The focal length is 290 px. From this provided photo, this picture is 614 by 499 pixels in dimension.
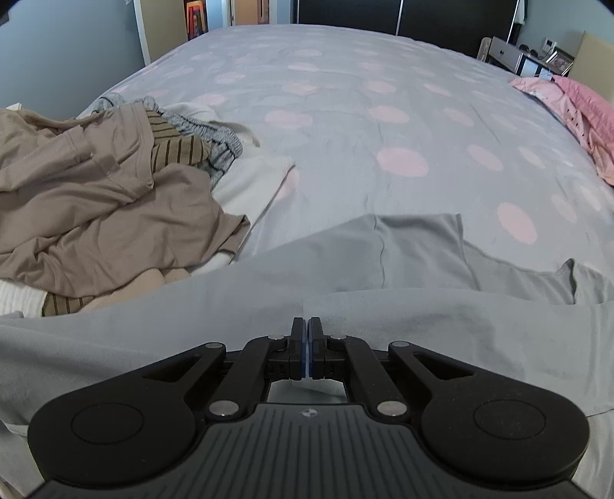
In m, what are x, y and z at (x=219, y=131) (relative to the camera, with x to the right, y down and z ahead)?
(-0.101, -0.142, 0.292)

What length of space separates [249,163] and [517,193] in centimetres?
39.4

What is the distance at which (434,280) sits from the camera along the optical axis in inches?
9.77

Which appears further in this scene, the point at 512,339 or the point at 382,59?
the point at 382,59

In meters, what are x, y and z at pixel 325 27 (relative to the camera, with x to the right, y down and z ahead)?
(0.071, -1.000, 0.957)

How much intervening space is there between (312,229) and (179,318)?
0.154 m

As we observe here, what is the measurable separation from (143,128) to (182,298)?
8.71 inches

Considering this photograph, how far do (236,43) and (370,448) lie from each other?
1083 millimetres

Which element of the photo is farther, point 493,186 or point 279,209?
point 493,186

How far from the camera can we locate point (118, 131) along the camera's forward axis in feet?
0.853

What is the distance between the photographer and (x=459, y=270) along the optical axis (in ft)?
0.828

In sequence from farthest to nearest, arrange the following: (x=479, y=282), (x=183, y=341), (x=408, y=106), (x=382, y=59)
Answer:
(x=382, y=59) > (x=408, y=106) > (x=479, y=282) > (x=183, y=341)

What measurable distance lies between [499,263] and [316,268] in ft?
0.671

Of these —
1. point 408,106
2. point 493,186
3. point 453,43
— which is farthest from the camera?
point 453,43

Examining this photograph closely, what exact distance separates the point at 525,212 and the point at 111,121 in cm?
58.3

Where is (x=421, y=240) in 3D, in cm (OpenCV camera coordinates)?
(10.9, -1.7, 26.4)

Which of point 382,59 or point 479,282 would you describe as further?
point 382,59

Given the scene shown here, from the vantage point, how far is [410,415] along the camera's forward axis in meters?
0.057

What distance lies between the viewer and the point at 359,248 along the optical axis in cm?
25.0

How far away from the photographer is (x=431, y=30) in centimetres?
151.2

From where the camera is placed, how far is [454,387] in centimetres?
6.3

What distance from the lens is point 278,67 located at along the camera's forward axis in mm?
576

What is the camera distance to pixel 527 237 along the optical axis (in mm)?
301
